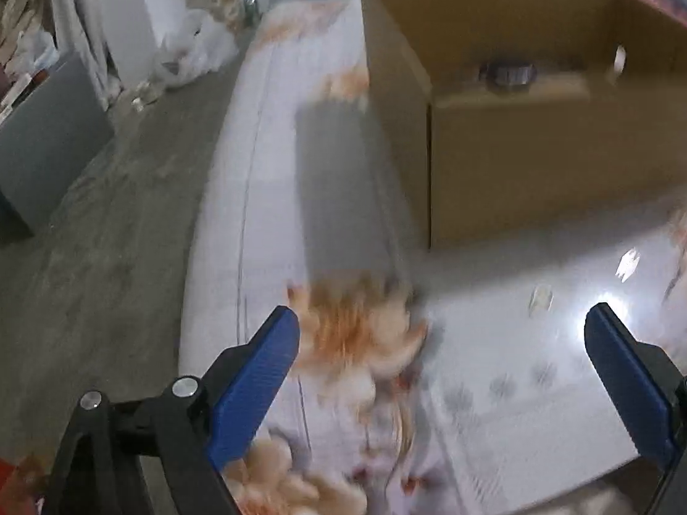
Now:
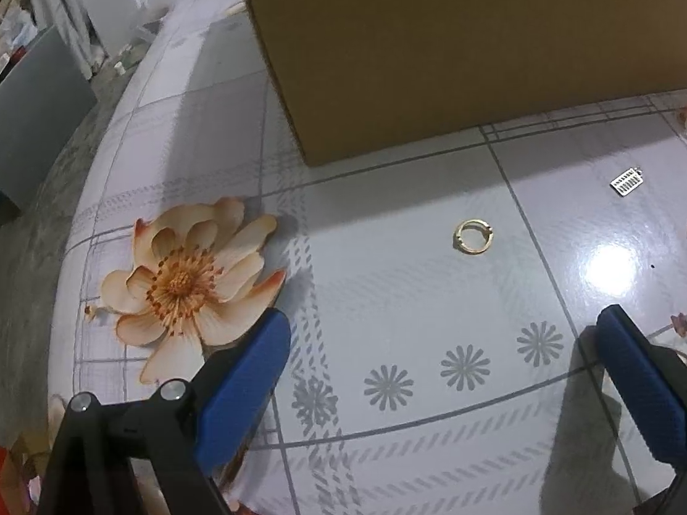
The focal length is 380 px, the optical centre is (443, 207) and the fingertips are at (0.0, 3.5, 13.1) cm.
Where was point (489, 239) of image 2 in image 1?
[551, 299]
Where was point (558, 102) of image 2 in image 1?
[588, 207]
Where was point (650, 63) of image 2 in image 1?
[648, 181]
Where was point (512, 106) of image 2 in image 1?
[560, 211]
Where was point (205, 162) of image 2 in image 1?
[339, 241]
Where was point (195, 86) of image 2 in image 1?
[304, 170]
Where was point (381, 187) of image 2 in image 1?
[478, 266]
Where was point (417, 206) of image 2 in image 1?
[503, 279]
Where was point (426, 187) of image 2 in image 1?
[507, 266]
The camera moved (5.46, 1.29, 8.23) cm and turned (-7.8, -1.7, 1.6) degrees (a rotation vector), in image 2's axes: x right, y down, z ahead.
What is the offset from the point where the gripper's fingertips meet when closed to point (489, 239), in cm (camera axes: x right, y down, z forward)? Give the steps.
In image 1: (551, 299)
Lens distortion: too large to triangulate
Depth: about 13.3 cm
Right of the camera = (x - centre x) * depth / focal length = (489 - 443) * 13.3 / 380 = 1.6 cm
Down from the camera = (y - centre y) * depth / focal length = (239 - 207) * 13.3 / 380 = 1.1 cm
Offset = (right, down, depth) - fingertips = (1.6, 1.1, 13.3) - (0.0, 3.5, 13.1) = (1.6, -2.4, 0.2) cm
Between the fingers? no
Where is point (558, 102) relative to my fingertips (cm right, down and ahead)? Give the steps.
In image 1: (588, 207)
Lens distortion: too large to triangulate
Depth: about 16.6 cm
Right of the camera: about 5.3 cm
Down from the camera: about -4.9 cm
Offset = (right, down, depth) - fingertips = (5.3, -4.9, 16.6) - (0.0, 3.5, 13.1) = (5.3, -8.4, 3.5) cm
Between the fingers? no
